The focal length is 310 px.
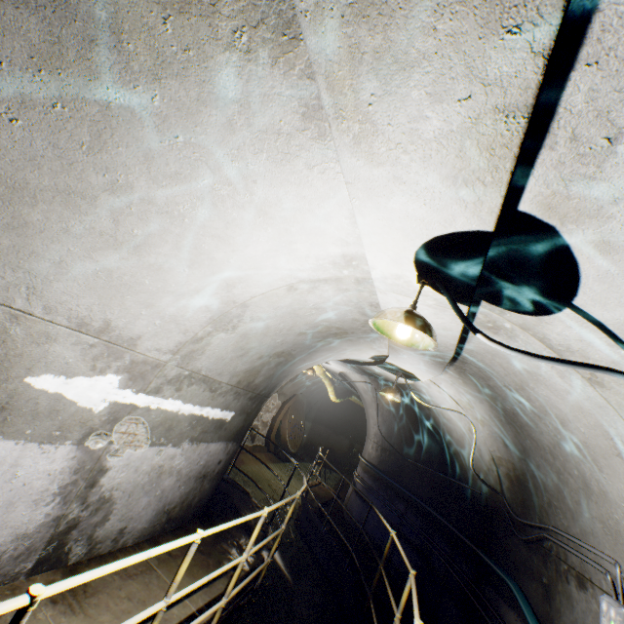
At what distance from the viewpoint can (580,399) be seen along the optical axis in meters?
2.35

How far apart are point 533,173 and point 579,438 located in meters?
2.51

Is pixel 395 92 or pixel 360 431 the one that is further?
pixel 360 431

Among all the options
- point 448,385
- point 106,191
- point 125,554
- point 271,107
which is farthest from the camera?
point 448,385

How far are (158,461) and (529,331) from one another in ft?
13.8

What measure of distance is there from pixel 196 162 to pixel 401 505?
27.8ft

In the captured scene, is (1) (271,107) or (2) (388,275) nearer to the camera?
(1) (271,107)

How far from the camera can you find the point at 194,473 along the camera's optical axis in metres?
4.63

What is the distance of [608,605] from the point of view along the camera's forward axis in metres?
2.42

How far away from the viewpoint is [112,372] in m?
2.89

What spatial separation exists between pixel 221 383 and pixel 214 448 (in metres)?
1.31

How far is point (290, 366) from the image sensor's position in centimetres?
538

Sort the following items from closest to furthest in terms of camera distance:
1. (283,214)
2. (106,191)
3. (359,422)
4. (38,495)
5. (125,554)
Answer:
(106,191) → (283,214) → (38,495) → (125,554) → (359,422)

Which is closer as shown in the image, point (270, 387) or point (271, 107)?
point (271, 107)

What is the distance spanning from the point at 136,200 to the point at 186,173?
1.28 feet

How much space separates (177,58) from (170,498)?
16.1 feet

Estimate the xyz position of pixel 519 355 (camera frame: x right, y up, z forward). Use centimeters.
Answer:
(123, -26, 185)

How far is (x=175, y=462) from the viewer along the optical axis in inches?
163

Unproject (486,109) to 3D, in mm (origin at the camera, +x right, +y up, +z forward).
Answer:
(617, 717, 1105)

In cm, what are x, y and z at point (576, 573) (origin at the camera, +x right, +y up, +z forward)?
(265, -262, 312)

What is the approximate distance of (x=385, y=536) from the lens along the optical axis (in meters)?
7.54

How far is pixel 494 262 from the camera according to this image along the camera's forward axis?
1991 mm

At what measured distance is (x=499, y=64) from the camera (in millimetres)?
972
